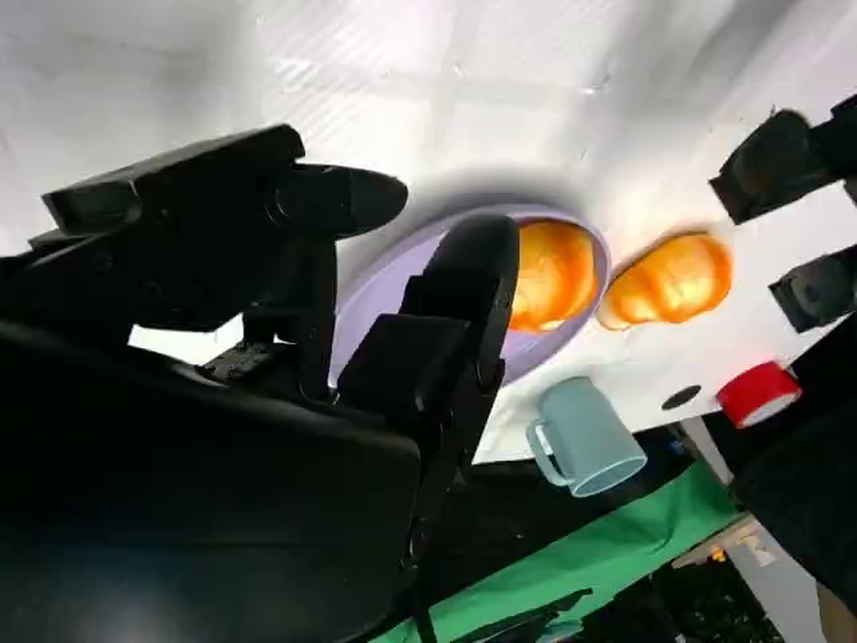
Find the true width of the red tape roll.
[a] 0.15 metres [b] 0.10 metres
[b] 0.10 metres
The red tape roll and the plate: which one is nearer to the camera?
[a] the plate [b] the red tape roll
[a] the plate
